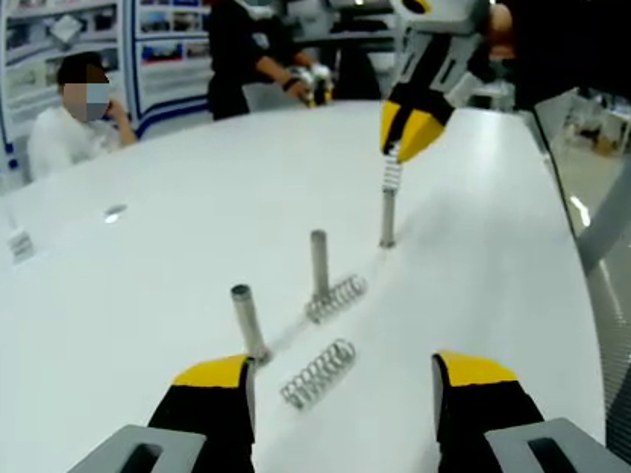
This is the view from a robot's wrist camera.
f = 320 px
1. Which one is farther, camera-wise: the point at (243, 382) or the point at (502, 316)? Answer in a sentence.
It would be the point at (502, 316).
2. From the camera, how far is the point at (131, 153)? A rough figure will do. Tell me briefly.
Estimated at 32 in.
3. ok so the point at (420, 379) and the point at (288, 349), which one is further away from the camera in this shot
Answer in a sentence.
I'd go with the point at (288, 349).
